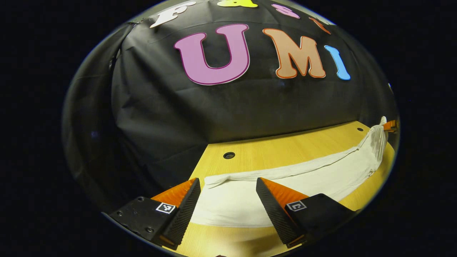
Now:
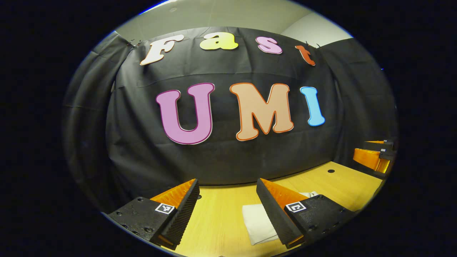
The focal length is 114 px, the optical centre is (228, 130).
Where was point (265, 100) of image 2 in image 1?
[298, 46]
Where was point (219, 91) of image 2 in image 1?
[251, 33]
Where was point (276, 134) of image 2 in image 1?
[312, 79]
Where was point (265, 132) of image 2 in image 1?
[303, 73]
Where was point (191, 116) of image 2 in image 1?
[222, 54]
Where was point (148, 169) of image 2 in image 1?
[166, 127]
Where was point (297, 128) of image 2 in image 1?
[328, 78]
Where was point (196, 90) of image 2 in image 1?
[227, 30]
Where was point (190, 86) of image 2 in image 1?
[218, 28]
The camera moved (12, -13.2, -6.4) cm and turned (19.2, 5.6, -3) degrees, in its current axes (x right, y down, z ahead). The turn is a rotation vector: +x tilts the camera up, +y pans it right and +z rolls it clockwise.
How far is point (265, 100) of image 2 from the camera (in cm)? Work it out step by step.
Match in image 1: (298, 46)
Lens distortion: too large to triangulate
Depth ≈ 51.7 cm
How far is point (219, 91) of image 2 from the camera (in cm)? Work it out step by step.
Match in image 1: (251, 33)
Lens distortion: too large to triangulate
Depth ≈ 49.5 cm
